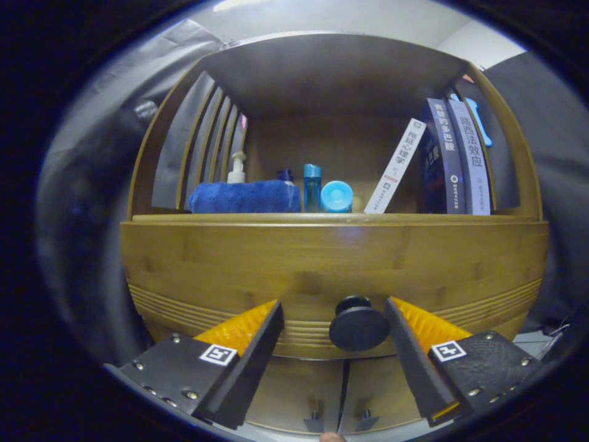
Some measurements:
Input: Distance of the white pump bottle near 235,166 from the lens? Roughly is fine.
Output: 475 mm
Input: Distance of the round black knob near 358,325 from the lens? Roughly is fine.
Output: 111 mm
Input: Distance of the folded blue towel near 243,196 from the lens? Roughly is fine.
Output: 289 mm
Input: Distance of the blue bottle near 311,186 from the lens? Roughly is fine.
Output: 449 mm
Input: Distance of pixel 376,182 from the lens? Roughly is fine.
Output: 507 mm
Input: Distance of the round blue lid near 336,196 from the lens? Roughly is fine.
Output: 190 mm
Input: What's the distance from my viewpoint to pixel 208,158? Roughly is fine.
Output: 426 mm
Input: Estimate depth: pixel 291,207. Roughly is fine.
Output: 312 mm
